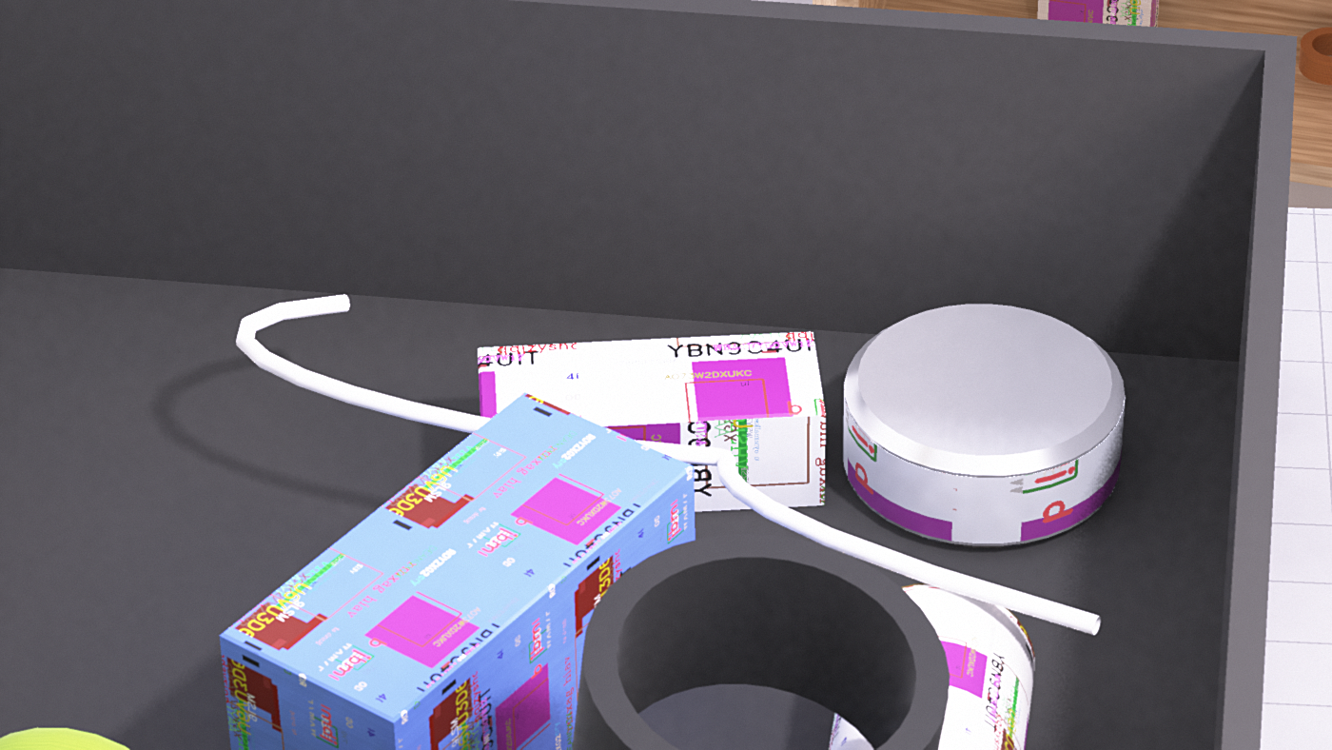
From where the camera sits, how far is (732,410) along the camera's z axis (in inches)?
49.45

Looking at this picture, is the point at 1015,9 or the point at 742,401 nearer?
the point at 742,401

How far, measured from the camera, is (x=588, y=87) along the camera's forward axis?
130.6 cm

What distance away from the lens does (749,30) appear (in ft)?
4.216

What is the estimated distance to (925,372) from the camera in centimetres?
127.2

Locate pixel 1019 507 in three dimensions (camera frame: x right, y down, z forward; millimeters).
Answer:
(105, 39, 1246)

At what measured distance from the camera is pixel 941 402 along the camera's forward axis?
1260 mm

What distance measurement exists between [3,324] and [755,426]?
265mm

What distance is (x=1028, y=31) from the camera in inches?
50.10

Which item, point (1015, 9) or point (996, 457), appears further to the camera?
point (1015, 9)

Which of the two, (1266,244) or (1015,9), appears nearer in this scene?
(1266,244)

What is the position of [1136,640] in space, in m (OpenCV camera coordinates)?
(0.138, 0.077, 1.225)

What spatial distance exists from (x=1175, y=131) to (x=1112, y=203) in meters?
0.033

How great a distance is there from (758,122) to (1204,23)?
182.3 cm

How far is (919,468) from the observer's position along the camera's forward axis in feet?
4.080

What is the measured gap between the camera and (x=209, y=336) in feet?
4.433

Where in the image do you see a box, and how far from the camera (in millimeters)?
[459,596], 1136 millimeters

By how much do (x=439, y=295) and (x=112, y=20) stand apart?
0.458ft
